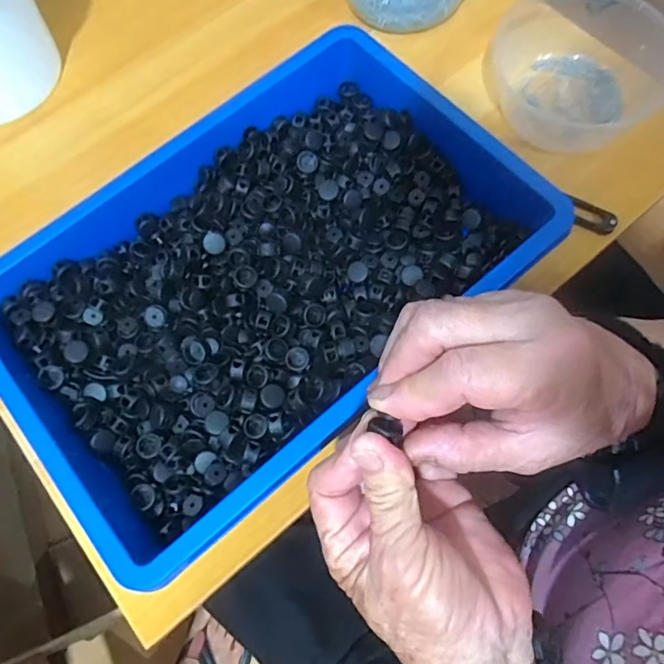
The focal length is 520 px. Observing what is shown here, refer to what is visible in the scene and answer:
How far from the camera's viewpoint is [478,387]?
207 mm

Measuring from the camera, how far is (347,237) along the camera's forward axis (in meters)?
0.40

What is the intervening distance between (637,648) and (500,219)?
286 millimetres

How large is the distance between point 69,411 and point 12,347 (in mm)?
63

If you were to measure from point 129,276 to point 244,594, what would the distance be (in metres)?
0.26

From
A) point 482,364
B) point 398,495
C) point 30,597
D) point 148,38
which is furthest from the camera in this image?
point 30,597

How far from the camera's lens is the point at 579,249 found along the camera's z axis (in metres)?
0.41

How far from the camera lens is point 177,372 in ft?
1.21

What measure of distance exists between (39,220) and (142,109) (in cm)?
14.1

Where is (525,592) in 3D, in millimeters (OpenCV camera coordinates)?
(91, 122, 235)

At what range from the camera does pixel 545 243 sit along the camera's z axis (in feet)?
1.11

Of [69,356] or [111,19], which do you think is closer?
[69,356]

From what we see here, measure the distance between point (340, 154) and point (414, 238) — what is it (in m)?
0.10

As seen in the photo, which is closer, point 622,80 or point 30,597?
point 622,80

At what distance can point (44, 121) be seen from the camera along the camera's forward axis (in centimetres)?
51.2

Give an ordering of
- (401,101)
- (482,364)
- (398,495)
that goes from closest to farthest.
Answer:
(482,364), (398,495), (401,101)

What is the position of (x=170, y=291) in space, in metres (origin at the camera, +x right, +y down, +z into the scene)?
(-0.118, -0.029, 0.389)

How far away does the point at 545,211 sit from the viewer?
0.35 m

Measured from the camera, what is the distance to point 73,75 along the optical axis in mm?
529

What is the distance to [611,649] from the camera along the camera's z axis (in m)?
0.26

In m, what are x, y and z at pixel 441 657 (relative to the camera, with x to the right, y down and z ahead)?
(0.047, 0.137, 0.213)

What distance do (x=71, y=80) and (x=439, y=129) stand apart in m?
0.37

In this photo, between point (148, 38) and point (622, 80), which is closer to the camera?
point (622, 80)
